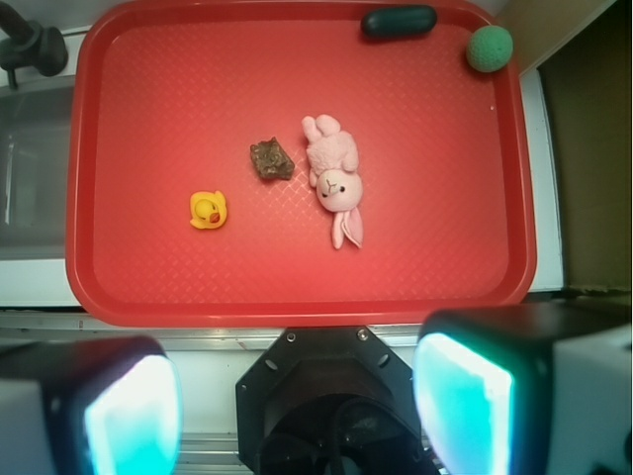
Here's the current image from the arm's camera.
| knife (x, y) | knife not visible |
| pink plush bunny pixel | (x=334, y=176) |
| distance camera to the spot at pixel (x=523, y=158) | 29 centimetres |
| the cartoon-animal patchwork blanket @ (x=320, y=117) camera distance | not in this picture |
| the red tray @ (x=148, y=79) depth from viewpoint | 29 centimetres |
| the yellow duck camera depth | 27 centimetres |
